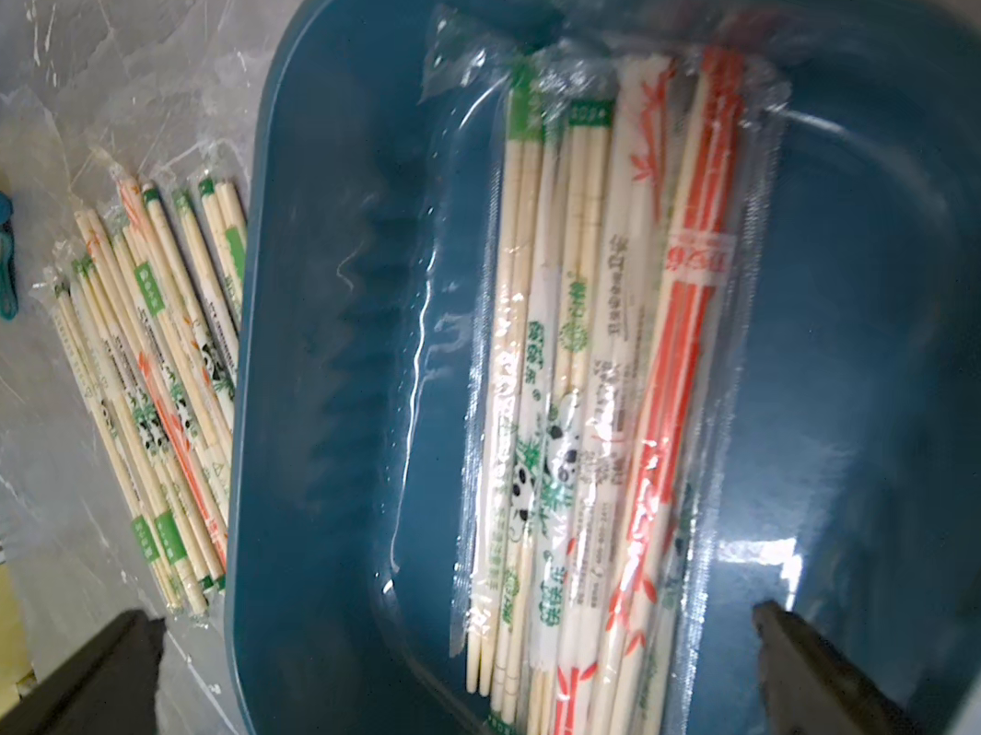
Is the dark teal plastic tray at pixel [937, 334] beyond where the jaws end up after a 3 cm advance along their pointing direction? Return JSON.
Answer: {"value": true}
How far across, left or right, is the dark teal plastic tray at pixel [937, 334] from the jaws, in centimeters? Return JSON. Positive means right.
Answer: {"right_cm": 10.6}
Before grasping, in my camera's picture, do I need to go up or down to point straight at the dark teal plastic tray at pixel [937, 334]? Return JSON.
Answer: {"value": "up"}
